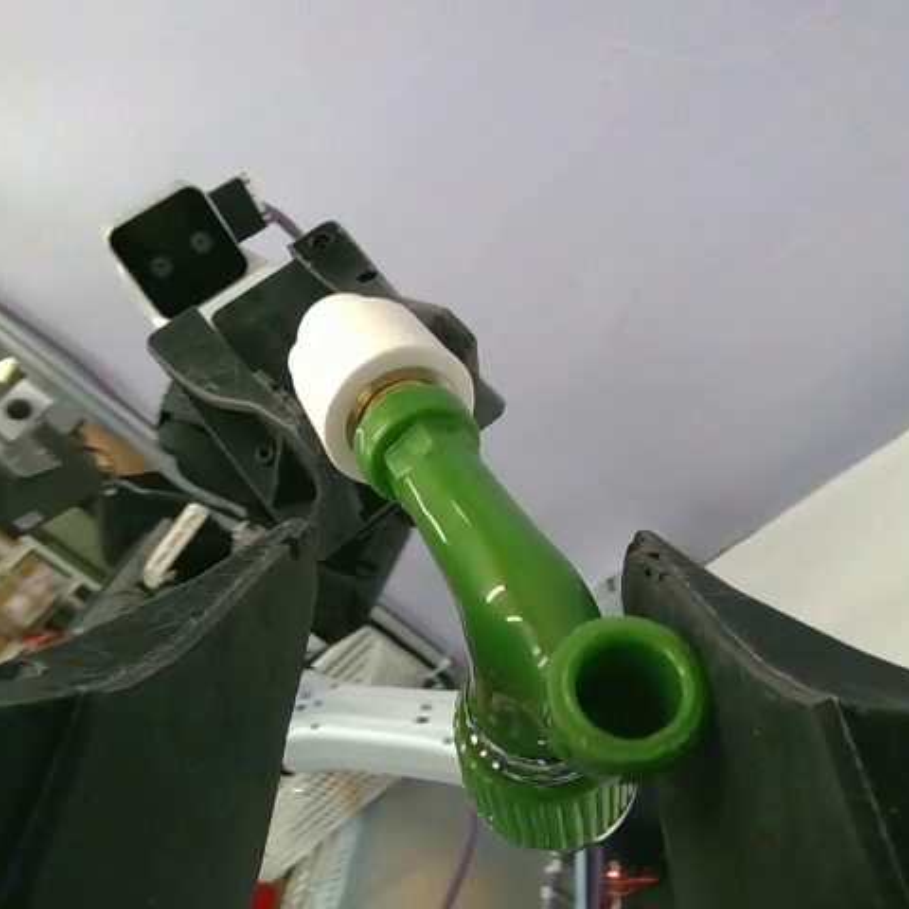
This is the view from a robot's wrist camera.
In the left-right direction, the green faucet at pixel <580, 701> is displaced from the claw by 1.6 centimetres to the right.
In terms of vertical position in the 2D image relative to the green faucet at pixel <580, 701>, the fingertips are further up.
